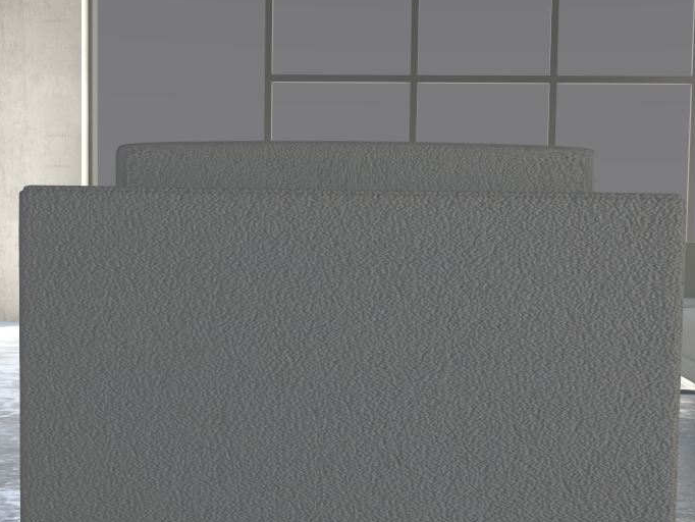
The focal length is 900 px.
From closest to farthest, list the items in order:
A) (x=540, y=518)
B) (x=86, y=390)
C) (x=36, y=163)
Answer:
(x=540, y=518) → (x=86, y=390) → (x=36, y=163)

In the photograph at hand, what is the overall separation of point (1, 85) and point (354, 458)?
622 centimetres

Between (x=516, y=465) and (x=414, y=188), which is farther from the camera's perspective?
(x=414, y=188)

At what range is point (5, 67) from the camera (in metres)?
6.55

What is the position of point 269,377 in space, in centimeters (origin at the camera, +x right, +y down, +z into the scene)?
(-9, 13, 101)

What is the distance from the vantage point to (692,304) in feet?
9.65

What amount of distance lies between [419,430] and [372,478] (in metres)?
0.08

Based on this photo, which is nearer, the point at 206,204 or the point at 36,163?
the point at 206,204

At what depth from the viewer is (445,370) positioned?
989mm

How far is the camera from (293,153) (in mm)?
1076

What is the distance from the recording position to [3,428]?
2657 millimetres

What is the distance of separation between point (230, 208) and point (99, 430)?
30 cm

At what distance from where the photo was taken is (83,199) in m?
1.04

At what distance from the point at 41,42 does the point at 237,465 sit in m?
6.10

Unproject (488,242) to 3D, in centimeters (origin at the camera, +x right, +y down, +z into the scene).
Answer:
(15, -2, 98)

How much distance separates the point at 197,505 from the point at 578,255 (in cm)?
51

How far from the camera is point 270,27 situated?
646 centimetres

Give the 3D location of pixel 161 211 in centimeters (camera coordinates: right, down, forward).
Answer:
(-21, -5, 103)

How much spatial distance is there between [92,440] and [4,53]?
20.1 feet

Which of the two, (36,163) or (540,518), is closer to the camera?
(540,518)

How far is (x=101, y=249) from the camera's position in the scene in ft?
3.41

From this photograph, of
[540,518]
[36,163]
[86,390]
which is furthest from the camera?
[36,163]

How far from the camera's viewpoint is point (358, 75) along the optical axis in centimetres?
638
